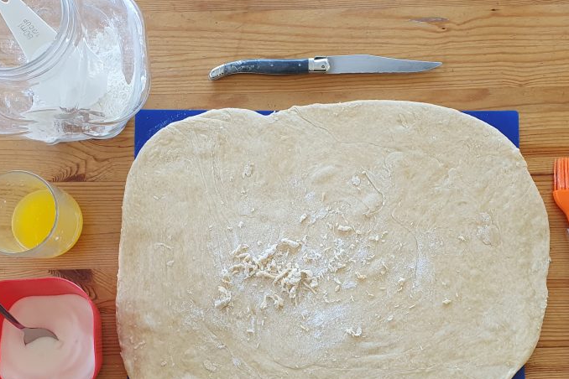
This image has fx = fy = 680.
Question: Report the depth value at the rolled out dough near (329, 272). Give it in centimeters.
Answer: About 62.1 centimetres.

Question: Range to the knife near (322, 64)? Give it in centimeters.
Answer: About 65.0 centimetres.

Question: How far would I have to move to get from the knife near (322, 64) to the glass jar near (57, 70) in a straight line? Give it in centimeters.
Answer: About 23.4 centimetres.

